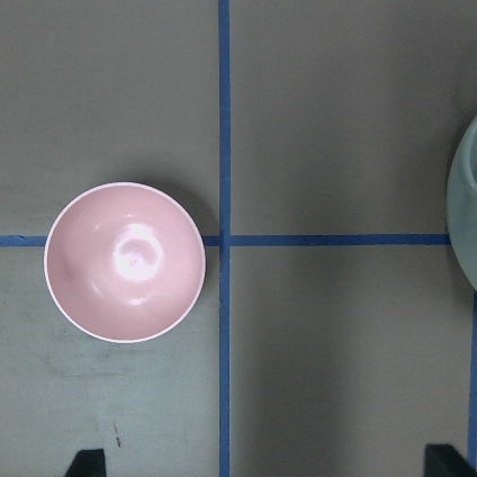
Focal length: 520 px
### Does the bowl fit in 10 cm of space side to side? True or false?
false

